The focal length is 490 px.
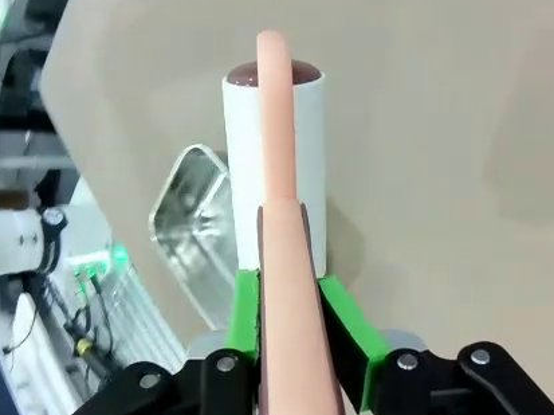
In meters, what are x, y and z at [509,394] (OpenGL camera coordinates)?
(0.050, -0.042, -0.093)

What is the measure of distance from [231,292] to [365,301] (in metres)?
0.15

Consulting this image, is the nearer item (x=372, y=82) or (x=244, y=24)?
(x=372, y=82)

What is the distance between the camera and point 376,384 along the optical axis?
11.1 cm

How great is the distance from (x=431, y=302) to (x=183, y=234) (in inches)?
10.92

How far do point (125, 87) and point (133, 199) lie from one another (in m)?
0.15

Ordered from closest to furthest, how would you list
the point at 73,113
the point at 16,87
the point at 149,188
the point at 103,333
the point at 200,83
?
the point at 200,83
the point at 149,188
the point at 73,113
the point at 103,333
the point at 16,87

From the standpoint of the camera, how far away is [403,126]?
1.258ft

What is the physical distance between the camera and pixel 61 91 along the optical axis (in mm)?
773

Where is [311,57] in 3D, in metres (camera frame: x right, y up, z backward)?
(0.032, 0.140, -0.438)

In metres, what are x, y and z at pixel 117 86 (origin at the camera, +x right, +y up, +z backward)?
(-0.227, 0.168, -0.649)

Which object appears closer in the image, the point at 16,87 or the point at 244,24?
the point at 244,24

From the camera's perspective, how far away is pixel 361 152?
1.340ft

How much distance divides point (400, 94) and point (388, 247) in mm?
127

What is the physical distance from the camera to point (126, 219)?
0.64m

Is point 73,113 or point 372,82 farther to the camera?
point 73,113

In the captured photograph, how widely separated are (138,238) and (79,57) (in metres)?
0.34

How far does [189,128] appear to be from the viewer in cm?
55.0

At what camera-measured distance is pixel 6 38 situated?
153.2 centimetres

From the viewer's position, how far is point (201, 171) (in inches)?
19.55

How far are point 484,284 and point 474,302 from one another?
1.8 cm

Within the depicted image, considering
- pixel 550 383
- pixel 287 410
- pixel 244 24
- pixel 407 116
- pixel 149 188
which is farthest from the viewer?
pixel 149 188

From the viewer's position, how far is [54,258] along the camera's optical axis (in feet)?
2.76
